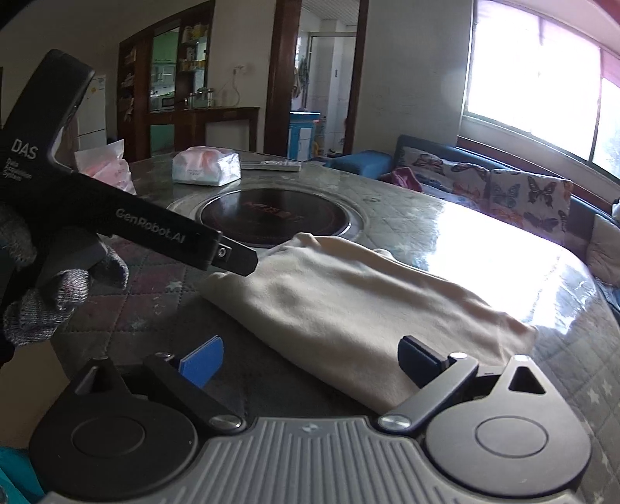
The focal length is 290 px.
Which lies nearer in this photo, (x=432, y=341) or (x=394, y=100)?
(x=432, y=341)

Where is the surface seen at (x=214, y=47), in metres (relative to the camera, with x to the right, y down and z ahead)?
(-0.951, -2.209, 2.137)

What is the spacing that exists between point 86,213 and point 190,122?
6.967ft

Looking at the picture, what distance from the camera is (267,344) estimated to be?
20.3 cm

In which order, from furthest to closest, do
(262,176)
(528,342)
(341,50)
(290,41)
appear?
1. (341,50)
2. (290,41)
3. (262,176)
4. (528,342)

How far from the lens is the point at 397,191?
1.960 ft

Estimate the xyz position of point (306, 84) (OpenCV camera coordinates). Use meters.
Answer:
(-0.043, -2.615, 3.496)

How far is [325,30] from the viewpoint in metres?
3.158

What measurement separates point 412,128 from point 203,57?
2499mm

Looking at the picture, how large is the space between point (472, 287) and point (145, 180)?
64.9 centimetres

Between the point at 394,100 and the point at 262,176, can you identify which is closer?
the point at 262,176

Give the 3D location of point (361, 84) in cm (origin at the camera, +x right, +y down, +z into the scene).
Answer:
(38.4, -136.1, 179.4)

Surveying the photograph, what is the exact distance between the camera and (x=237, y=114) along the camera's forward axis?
2.165m

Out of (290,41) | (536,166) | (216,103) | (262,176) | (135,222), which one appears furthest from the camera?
(216,103)

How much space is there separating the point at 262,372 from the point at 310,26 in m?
4.449

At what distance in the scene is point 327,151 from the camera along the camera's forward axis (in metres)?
4.235

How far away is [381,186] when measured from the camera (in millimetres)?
619

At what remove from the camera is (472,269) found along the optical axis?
1.094 ft

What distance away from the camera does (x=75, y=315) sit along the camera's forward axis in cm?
20.1

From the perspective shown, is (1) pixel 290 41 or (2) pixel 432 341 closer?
(2) pixel 432 341

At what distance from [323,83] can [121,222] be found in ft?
14.633

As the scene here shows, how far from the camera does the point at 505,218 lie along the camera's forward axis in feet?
4.746

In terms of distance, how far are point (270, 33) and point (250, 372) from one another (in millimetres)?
2714
